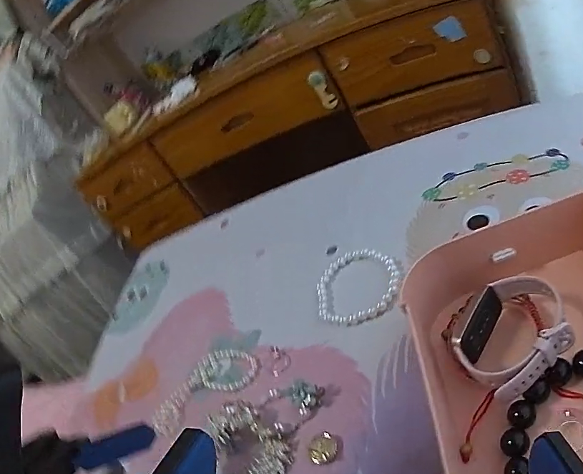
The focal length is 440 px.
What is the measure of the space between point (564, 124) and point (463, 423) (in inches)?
12.23

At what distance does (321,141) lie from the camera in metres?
0.995

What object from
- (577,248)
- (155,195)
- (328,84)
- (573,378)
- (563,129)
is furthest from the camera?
(155,195)

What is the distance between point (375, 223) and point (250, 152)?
725 mm

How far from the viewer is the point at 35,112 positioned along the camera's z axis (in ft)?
4.073

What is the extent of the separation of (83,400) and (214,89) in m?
0.722

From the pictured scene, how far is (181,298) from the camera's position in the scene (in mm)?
472

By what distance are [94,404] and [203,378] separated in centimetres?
17.5

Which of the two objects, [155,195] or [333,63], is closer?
[333,63]

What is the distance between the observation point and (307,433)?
0.261m

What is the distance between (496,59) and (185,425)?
82.3cm

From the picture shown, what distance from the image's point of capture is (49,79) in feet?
4.175

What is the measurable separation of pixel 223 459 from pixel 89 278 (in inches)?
49.25

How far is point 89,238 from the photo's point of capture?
137.5cm

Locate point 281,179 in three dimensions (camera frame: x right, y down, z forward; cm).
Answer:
(-2.7, -14.4, 109.4)

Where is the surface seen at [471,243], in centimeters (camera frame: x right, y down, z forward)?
(10.5, 0.1, 24.4)

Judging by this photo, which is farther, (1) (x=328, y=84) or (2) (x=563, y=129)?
(1) (x=328, y=84)

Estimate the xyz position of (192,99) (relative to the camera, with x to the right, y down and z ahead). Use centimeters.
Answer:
(-23.9, -32.4, 98.1)

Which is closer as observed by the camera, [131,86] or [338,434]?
[338,434]

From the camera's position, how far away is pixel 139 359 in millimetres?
435

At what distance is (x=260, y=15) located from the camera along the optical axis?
1.344 m

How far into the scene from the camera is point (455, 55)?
0.779 m

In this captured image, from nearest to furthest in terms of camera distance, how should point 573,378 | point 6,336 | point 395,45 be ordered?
point 573,378
point 395,45
point 6,336
